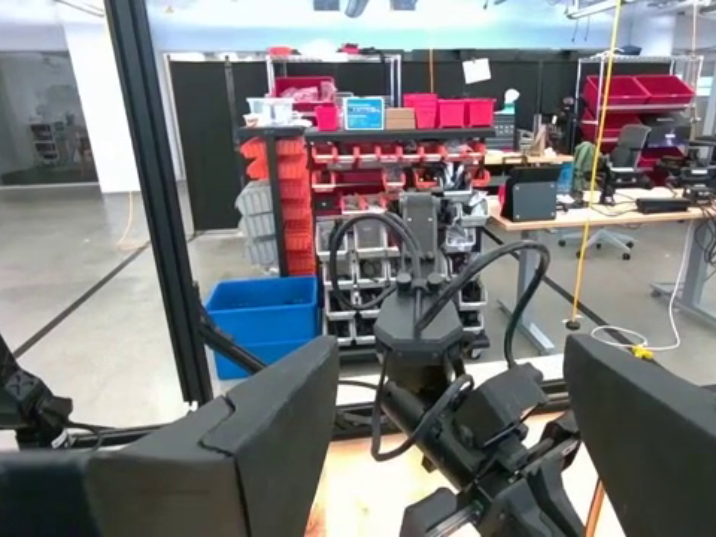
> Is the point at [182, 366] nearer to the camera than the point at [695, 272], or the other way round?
The point at [182, 366].
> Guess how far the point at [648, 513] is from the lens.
Roughly 7 cm.
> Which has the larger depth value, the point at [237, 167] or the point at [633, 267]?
The point at [237, 167].
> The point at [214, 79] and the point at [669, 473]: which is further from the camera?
The point at [214, 79].
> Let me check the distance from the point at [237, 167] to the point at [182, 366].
Roughly 422 cm.
